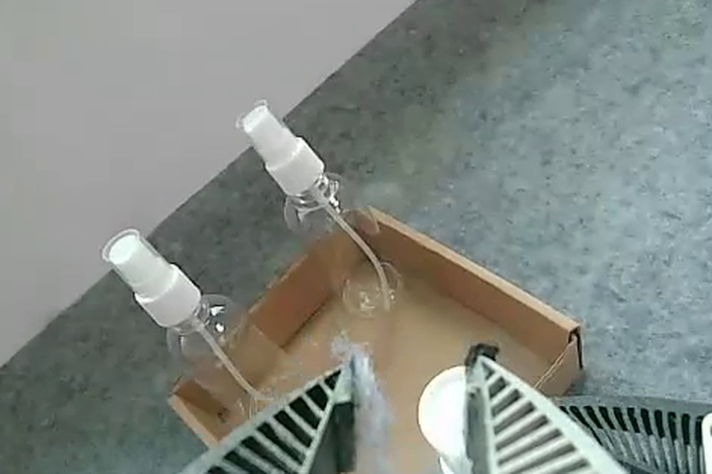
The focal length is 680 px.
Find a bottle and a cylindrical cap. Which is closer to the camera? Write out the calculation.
Bottle: pixel (215, 343), depth ≈ 31.7 cm
Cylindrical cap: pixel (168, 295), depth ≈ 28.6 cm
Comparison: 28.6 < 31.7
Closer: cylindrical cap
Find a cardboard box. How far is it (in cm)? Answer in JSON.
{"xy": [457, 305], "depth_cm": 38.3}
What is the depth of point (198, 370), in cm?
32.1
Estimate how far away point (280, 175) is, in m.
0.312
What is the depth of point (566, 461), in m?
0.098
